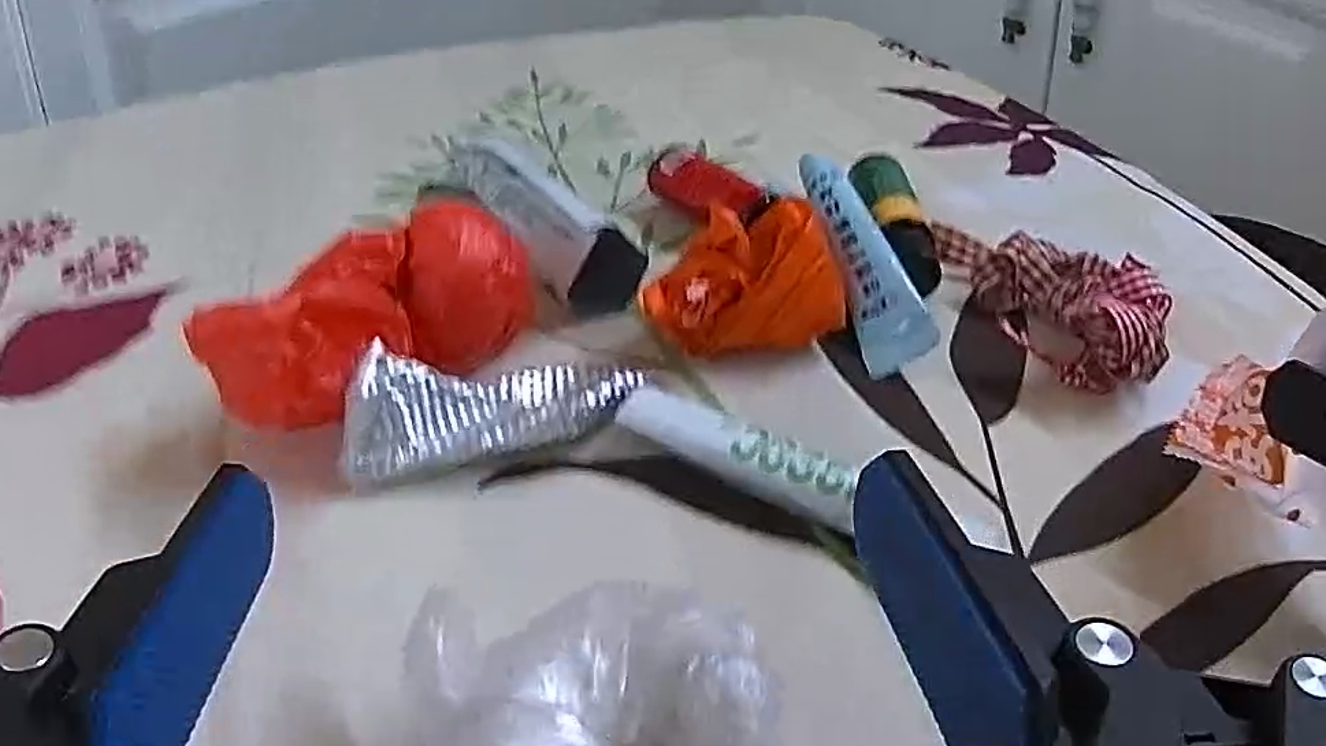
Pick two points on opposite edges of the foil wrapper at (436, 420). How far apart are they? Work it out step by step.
True size ≈ 5.9 cm
Edge pixels: (345, 411), (584, 437)
Apparent size = √((584 − 345)² + (437 − 411)²) = 240 px
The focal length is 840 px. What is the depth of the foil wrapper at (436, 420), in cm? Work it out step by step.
Distance from the camera = focal length × true size / apparent size = 840 × 5.9 / 240 = 20.6 cm
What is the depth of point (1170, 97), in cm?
58.6
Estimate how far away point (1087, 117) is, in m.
0.67
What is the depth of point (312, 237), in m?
0.31
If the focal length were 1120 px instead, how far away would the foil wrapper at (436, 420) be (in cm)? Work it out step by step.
Distance from the camera = focal length × true size / apparent size = 1120 × 5.9 / 240 = 27.5 cm
